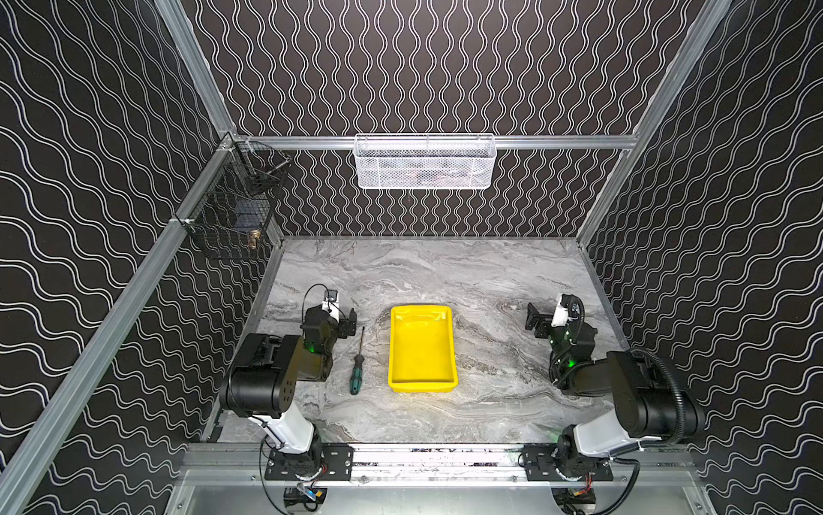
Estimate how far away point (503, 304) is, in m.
1.050
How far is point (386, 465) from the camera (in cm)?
77.2
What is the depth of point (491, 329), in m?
0.991
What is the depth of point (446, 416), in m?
0.831
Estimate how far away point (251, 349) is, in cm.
52.2
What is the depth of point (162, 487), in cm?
69.8
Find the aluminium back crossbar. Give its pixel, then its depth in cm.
(241, 143), 93.0 cm
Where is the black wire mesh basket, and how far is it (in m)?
(235, 210), 0.925 m
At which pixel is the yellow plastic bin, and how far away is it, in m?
(423, 353), 0.927 m
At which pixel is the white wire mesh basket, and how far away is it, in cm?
(427, 164), 62.0 cm
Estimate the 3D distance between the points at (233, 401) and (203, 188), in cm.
57.2
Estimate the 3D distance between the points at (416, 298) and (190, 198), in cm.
67.0
